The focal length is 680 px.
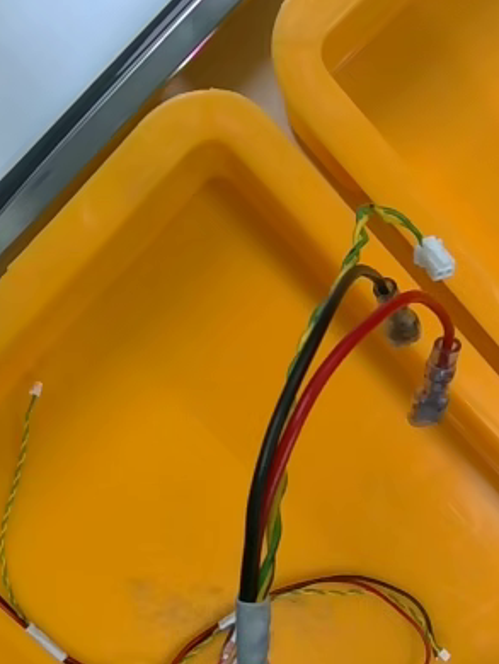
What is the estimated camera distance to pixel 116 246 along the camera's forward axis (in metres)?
0.225

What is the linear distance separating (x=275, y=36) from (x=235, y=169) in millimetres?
40

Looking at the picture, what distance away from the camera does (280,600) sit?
0.998 ft

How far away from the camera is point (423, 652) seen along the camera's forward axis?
0.308 meters

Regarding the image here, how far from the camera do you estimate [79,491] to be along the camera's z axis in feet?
0.977

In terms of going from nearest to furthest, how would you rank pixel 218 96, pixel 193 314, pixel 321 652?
1. pixel 218 96
2. pixel 193 314
3. pixel 321 652

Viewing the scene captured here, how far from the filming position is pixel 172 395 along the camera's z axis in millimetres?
292

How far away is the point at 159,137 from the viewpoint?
216 millimetres

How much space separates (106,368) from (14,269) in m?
0.080

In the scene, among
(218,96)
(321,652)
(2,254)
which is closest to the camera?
(218,96)

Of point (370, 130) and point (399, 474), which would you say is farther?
point (399, 474)

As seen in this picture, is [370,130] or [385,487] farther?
[385,487]

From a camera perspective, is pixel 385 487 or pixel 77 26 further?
pixel 385 487

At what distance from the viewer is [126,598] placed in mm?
305

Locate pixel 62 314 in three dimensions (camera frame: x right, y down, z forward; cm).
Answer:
(-7.7, -0.7, 28.1)

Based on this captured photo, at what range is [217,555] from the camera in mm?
302

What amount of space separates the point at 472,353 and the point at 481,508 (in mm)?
108

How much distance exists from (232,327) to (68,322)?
0.069m

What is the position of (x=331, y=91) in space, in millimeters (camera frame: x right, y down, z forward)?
(25, -73, 214)

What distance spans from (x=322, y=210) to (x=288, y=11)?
0.191ft

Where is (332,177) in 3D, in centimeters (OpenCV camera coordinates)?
(2.7, -5.0, 22.7)

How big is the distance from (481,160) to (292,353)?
4.30 inches

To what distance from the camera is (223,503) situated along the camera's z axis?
29.9cm
